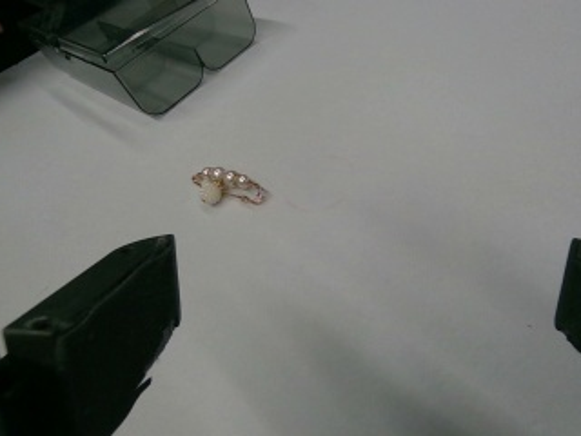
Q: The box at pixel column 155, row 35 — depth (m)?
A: It's 0.279 meters away.
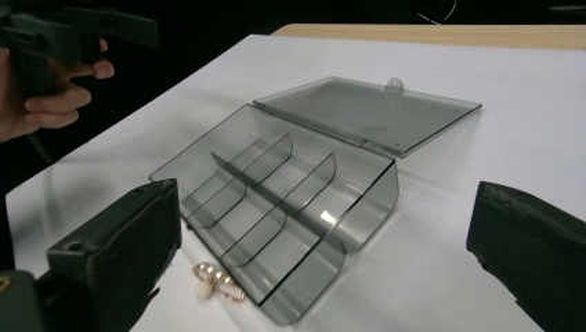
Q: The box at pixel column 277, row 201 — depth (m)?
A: It's 0.247 meters away.
